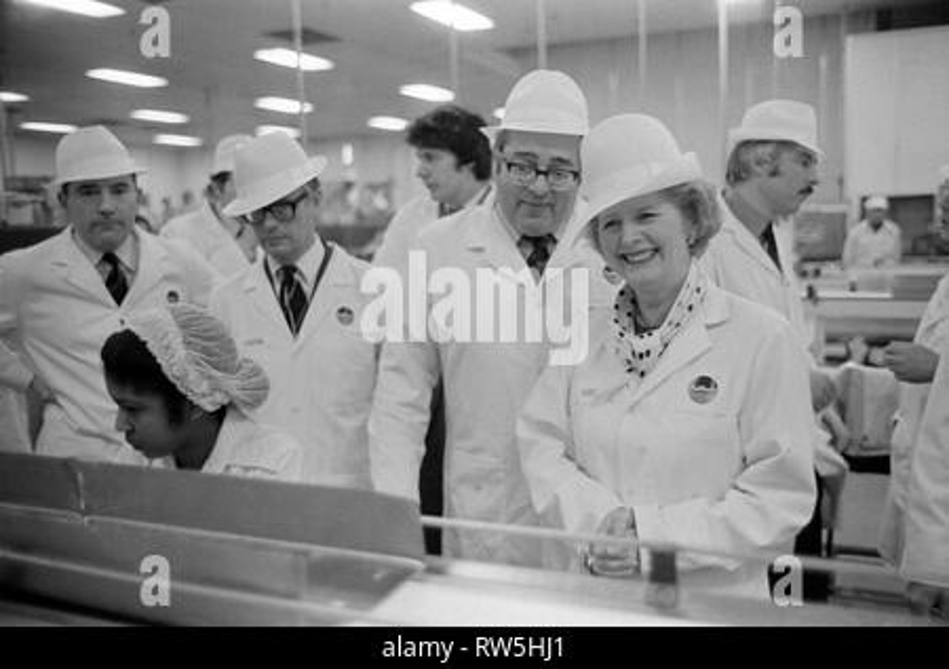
<question>Need depth of the black-framed glasses at x=532, y=174 from the camera. Report lengths in m. No need to be exact.</question>
<answer>2.2</answer>
<question>Is the man wearing glasses at x=500, y=361 less than 1 metre from the camera? (yes/no)</question>
<answer>no</answer>
<question>Could you check which is nearer to the camera, the spot at pixel x=483, y=444 or the coat sleeve at x=762, y=471?</question>
<answer>coat sleeve at x=762, y=471</answer>
